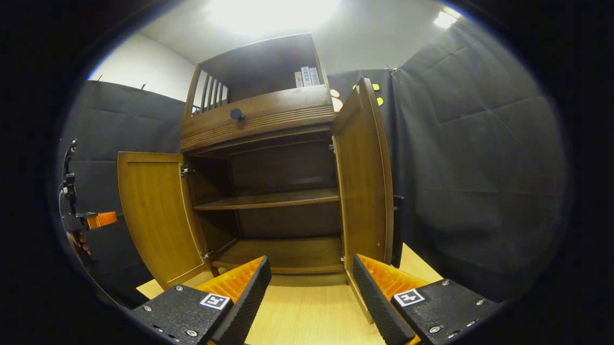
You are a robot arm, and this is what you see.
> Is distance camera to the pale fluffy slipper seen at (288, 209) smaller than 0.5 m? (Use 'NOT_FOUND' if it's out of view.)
NOT_FOUND
